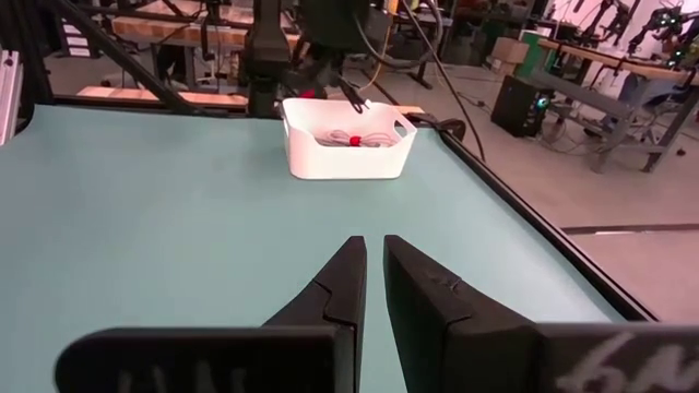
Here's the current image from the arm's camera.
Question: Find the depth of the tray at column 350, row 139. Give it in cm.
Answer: 62.1 centimetres

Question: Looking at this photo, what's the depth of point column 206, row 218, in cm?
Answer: 41.7 centimetres

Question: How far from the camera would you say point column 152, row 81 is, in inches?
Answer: 24.3 inches

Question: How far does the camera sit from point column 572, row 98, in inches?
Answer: 129.2 inches

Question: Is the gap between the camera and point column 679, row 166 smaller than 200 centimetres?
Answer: no

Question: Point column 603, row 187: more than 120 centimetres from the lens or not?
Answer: yes

